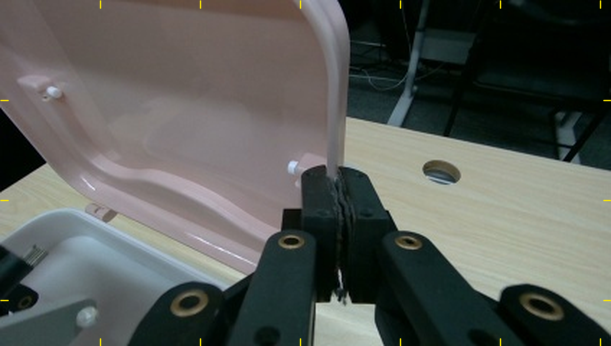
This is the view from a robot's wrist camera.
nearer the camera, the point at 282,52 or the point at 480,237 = point at 282,52
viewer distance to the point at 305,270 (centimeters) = 6.1
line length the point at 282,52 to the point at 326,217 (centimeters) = 6.8
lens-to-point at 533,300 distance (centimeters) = 5.5
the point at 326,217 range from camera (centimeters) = 7.9
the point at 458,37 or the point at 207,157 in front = point at 207,157
